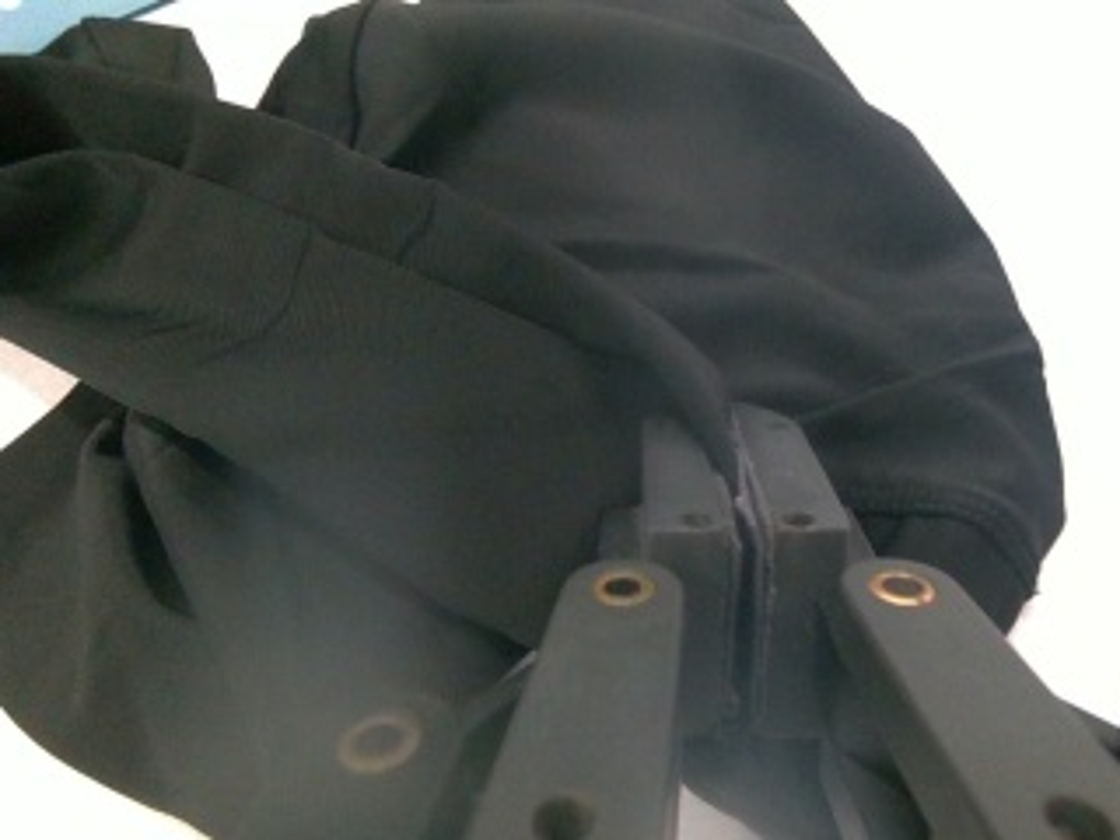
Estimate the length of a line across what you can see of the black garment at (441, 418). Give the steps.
Physical span ~ 21.4 cm
Edge pixels: (37, 428), (1045, 404)
Apparent span = sqrt((1045 - 37)**2 + (428 - 404)**2) = 1008 px
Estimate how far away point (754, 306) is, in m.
0.162
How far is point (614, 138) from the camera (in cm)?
18.8
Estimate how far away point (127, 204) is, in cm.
16.8
